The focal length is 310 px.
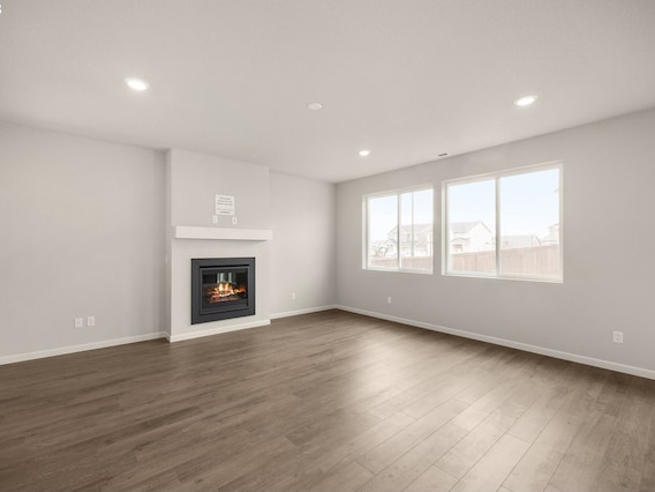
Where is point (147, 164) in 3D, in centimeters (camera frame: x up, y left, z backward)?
(116, 257, -439)

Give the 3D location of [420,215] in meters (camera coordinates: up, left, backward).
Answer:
(0.52, -1.56, -5.38)

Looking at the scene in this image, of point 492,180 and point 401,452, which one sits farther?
point 492,180

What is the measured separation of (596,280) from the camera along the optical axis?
3.54 meters

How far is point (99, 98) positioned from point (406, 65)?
2.78 metres

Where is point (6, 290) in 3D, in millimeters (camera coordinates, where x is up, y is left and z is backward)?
(-496, 3588, -3397)

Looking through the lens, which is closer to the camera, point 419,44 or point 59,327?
point 419,44

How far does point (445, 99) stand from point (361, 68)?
1.00 metres

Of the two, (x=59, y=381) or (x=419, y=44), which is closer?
(x=419, y=44)

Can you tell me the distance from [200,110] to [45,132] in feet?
6.98

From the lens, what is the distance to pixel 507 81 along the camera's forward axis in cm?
267

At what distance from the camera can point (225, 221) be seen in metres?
4.85

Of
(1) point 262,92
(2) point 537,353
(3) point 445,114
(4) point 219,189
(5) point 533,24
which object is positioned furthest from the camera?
(4) point 219,189

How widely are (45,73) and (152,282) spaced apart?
9.02ft

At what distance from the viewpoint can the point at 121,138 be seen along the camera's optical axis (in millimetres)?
3943

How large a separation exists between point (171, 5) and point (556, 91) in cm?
312

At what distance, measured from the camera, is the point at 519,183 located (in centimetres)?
425

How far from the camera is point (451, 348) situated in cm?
411

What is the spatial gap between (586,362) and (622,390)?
2.28ft

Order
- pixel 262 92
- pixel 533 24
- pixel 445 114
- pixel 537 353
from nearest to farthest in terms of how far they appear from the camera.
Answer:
pixel 533 24
pixel 262 92
pixel 445 114
pixel 537 353

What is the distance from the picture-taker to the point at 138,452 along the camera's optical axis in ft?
6.38

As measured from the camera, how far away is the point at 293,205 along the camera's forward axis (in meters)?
6.06

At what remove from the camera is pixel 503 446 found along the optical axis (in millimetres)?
2095
